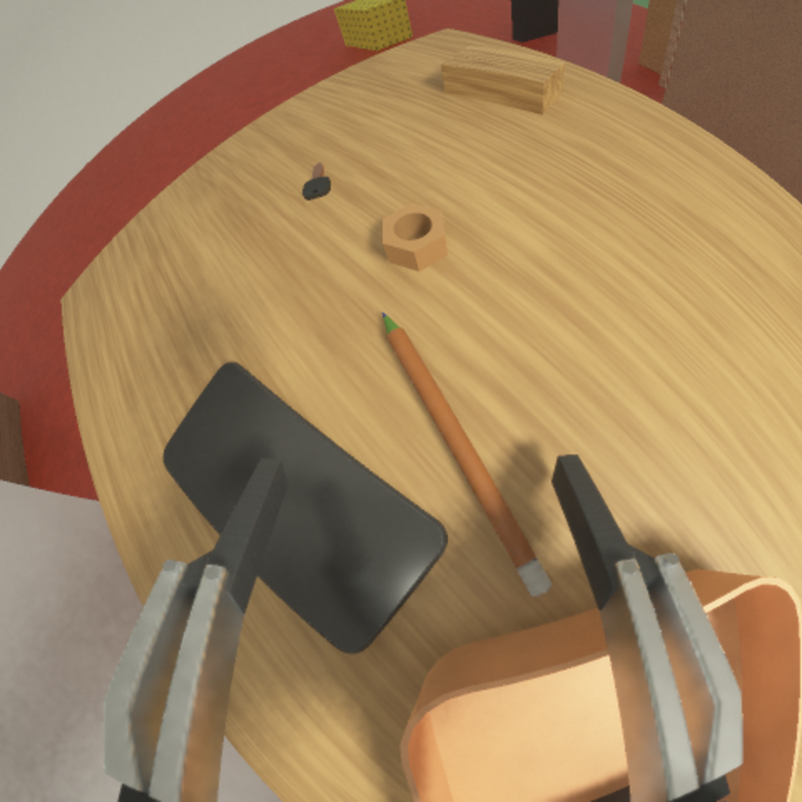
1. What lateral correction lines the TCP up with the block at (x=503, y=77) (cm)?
6.6 centimeters to the right
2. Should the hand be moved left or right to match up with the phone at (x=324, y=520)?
left
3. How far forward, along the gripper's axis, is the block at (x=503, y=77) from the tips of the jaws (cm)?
~20.2 centimeters
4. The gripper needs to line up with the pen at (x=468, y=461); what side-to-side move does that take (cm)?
2.0 centimeters to the right
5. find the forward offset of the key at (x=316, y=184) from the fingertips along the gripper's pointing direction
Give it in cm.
~16.8 centimeters
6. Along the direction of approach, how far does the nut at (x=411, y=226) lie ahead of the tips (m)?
~0.115 meters
